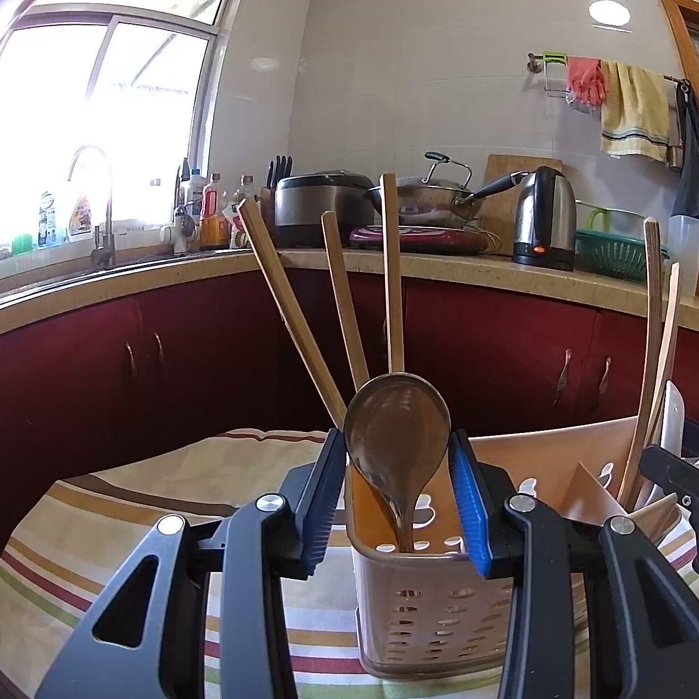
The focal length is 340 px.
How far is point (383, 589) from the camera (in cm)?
9.2
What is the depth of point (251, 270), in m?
0.712
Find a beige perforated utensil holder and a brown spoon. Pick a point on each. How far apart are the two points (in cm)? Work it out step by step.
Beige perforated utensil holder: at (432, 617), depth ≈ 10.1 cm
Brown spoon: at (399, 435), depth ≈ 11.1 cm
Gap across the image ≈ 7.5 cm
Depth gap = 11.1 − 10.1 = 1.0 cm
Distance = √(gap across the image² + depth gap²) = √(7.5² + 1.0²) = 7.6 cm
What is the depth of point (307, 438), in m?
0.405
